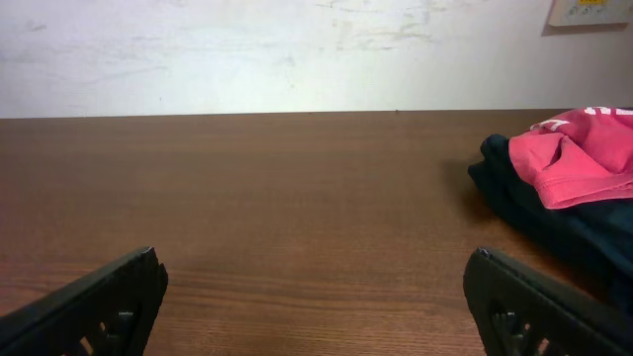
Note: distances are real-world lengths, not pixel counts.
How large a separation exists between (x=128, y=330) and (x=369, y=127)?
1.682ft

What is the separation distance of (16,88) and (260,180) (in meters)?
0.59

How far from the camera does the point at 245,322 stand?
0.27m

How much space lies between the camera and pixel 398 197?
1.293 ft

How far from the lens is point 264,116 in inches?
24.30

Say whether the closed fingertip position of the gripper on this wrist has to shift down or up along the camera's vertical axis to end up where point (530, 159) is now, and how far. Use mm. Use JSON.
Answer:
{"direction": "up", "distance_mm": 50}

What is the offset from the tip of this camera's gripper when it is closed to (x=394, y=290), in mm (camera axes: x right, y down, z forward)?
(72, 66, 190)

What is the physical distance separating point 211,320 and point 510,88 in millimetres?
602

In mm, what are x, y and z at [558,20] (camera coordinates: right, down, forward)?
(385, -247, 501)

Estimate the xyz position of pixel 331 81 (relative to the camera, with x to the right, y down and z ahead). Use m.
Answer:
(0.033, -0.174, 0.588)

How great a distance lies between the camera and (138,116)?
655 mm

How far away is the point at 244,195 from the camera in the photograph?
0.41 meters

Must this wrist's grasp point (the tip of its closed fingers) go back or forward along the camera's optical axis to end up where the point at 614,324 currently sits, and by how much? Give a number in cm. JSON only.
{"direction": "back", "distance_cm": 3.9}

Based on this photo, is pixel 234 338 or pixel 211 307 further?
pixel 211 307

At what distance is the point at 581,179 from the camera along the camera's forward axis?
271mm

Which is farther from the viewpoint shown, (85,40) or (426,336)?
(85,40)

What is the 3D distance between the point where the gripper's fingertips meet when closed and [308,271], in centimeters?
22.0

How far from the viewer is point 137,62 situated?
0.59 meters

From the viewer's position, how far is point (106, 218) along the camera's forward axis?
390mm

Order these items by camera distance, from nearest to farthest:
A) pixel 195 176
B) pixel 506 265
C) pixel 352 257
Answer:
pixel 506 265 < pixel 352 257 < pixel 195 176

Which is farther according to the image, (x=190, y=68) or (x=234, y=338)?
(x=190, y=68)

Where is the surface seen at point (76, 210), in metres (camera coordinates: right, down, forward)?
(-0.303, 0.043, 0.406)

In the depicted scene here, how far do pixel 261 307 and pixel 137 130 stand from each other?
0.47 m

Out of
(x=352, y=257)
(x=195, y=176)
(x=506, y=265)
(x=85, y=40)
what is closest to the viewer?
(x=506, y=265)

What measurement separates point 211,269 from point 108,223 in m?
0.16

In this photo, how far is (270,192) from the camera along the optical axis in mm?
416

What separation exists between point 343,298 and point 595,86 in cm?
60.5
